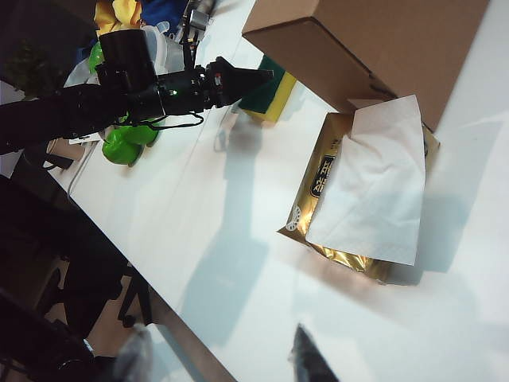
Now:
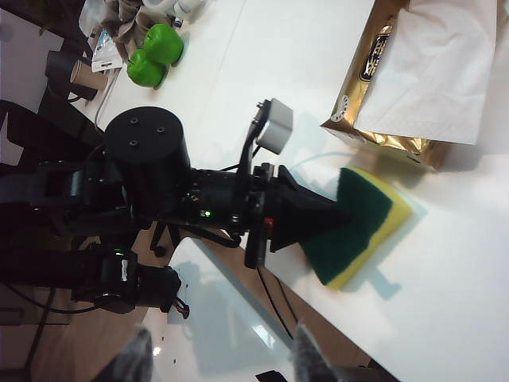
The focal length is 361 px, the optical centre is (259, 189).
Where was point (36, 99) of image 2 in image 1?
[13, 159]
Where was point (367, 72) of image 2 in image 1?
[316, 189]
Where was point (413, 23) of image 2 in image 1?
[354, 150]
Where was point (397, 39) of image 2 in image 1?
[341, 162]
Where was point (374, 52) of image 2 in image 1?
[322, 171]
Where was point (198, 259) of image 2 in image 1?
[158, 352]
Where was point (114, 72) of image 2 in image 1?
[91, 144]
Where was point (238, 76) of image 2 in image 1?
[207, 165]
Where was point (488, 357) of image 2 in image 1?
out of view
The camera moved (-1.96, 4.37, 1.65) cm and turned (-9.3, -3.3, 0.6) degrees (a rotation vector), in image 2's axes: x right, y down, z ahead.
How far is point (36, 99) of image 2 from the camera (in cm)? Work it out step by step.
In image 1: (13, 159)
Lens distortion: small
With the camera's turn undone = (13, 159) rotated by (9.3, 3.3, -0.6) degrees = (36, 103)
Shift in y = 103 - 99 = 4 px, too small to triangulate
Depth ~ 348.2 cm
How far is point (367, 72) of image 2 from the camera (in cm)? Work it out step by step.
In image 1: (316, 189)
Lens distortion: small
With the camera's turn undone = (316, 189) rotated by (9.3, 3.3, -0.6) degrees = (338, 129)
Shift in y = 129 - 72 = 57 px
Pixels from centre = 129 - 189 = -60 px
Depth = (focal length * move down - pixels from centre * move ahead) / shift = (361 * 4.37 - (-60) * 1.65) / 57 = (1577.57 - (-99)) / 57 = 1676.57 / 57 = 29.4 cm
